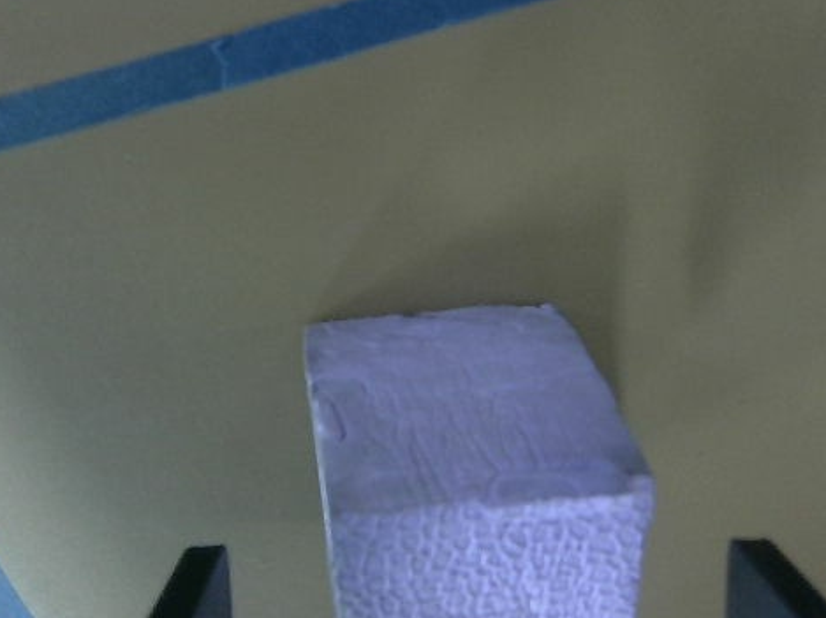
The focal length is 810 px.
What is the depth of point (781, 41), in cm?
17.1
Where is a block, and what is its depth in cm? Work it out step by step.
Location: (486, 485)
Edges: (326, 519), (652, 487)
Size in the image = sqrt((652 - 326)**2 + (519 - 487)**2) = 328 px
Actual size ~ 5.3 cm
Distance from the camera = focal length * actual size / size in the image = 810 * 5.3 / 328 = 13.1 cm
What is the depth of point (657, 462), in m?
0.217
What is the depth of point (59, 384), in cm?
18.4
